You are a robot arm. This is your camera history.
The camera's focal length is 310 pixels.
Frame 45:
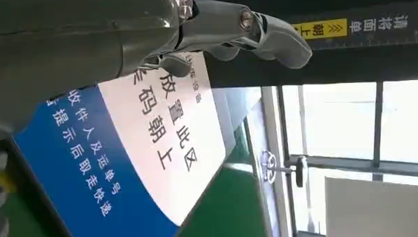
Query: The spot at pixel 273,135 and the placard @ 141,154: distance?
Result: 1.952m.
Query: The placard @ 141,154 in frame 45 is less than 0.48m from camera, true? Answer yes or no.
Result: Yes.
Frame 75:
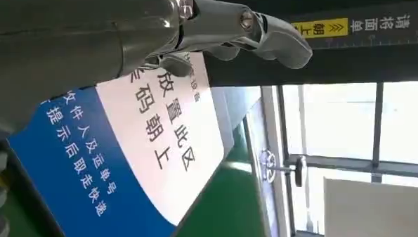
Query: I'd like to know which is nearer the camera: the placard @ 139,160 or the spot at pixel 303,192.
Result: The placard @ 139,160.
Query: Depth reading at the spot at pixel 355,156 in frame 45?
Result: 2.218m.
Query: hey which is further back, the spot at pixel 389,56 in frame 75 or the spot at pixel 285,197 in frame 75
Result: The spot at pixel 285,197 in frame 75.
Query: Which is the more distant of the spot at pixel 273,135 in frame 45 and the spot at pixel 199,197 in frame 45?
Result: The spot at pixel 273,135 in frame 45.
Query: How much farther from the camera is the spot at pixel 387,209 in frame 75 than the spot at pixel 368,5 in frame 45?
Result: 1.858m.
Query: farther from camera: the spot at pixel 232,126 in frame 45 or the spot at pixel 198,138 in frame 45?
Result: The spot at pixel 232,126 in frame 45.
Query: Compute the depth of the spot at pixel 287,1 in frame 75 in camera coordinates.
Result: 0.322m.
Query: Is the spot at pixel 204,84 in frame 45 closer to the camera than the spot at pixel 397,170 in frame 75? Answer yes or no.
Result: Yes.
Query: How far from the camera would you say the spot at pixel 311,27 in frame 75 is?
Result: 0.325m.
